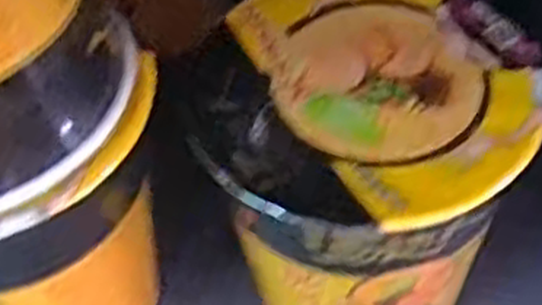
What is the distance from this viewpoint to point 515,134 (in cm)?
25.6

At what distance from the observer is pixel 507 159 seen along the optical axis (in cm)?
25.0

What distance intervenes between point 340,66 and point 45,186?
9.5cm

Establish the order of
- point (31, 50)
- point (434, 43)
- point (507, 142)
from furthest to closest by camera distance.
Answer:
point (434, 43)
point (507, 142)
point (31, 50)

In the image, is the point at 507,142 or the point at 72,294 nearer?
the point at 507,142

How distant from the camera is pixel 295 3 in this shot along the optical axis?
29.8cm

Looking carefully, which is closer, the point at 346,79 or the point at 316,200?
the point at 316,200

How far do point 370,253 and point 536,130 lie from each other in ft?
0.195

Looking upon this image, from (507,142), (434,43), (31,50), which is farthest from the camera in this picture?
(434,43)

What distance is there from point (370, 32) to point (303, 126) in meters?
0.044

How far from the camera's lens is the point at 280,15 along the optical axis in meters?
0.295

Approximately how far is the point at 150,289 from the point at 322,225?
0.111 metres

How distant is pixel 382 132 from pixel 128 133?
7.4 centimetres

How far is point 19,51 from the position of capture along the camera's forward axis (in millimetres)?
227

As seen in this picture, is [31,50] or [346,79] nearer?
[31,50]

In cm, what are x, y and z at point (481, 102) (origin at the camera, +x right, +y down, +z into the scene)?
(6.3, -1.5, 26.6)

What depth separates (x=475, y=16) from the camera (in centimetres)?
28.8

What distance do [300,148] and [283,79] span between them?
2.7 centimetres

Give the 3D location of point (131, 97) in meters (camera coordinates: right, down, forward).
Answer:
(-0.042, -0.017, 0.271)

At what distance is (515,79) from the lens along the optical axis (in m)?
0.269

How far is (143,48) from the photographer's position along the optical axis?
0.285 m

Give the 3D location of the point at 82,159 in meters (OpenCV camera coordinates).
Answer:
(-0.053, 0.002, 0.256)

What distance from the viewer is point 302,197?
249mm
